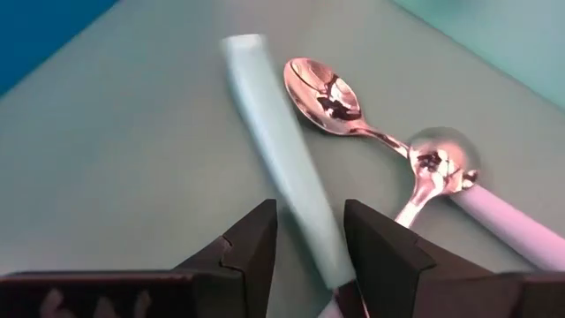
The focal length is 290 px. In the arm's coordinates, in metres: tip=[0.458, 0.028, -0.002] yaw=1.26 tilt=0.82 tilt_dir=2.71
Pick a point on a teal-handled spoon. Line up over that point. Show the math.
Teal-handled spoon: at (274, 151)
Spot straight below the gripper: (311, 211)
Error right in the image: about -0.015 m
Error up in the image: about 0.021 m
Image right, in the arm's axes = (cos(yaw), sin(yaw)) = (cos(1.26), sin(1.26)) = (0.306, 0.952)
Image up, in the arm's axes = (-sin(yaw), cos(yaw)) = (-0.952, 0.306)
Move = error right * image right + error up * image up = -0.015 * (0.306, 0.952) + 0.021 * (-0.952, 0.306) = (-0.025, -0.008) m
Goal = tip + move = (0.458, 0.028) + (-0.025, -0.008) = (0.433, 0.020) m
Length of the move = sqrt((-0.025)^2 + (-0.008)^2) = 0.026 m
Lined up before moving (within 0.02 m)? 0.026 >= 0.02, so no
